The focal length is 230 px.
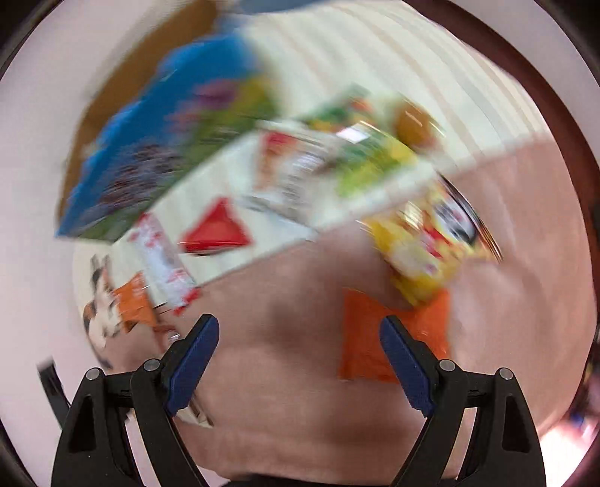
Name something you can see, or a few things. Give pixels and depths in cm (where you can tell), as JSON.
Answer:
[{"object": "red-and-white packet", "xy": [161, 259], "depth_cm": 25.7}, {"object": "green-and-yellow packet", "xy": [368, 157], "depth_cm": 17.4}, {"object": "blue box", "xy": [150, 150], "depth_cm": 17.1}, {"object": "red triangular packet", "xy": [218, 229], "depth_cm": 20.9}, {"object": "orange packet", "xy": [375, 337]}, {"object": "yellow packet", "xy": [424, 247], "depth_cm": 15.0}]

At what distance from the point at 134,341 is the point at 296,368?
313 millimetres

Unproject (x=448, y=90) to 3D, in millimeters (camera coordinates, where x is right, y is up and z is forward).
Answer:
(134, 145, 140)

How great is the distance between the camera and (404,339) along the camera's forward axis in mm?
88

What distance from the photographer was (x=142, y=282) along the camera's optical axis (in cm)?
27.6

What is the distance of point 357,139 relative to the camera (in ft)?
0.577

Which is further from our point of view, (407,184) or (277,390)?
(277,390)

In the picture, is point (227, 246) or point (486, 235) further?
point (227, 246)

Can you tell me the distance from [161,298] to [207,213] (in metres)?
0.147

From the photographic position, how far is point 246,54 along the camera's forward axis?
0.396 ft

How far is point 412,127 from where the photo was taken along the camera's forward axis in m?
0.157

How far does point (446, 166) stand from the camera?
0.148 meters

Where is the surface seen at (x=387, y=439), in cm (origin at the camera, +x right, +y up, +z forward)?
(8.5, -18.4, 15.6)

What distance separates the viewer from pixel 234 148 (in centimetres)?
21.5

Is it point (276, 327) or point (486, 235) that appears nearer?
point (486, 235)

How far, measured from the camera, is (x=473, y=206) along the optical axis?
139mm

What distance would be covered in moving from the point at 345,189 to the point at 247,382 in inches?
8.58

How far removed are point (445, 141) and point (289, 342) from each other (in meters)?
0.221
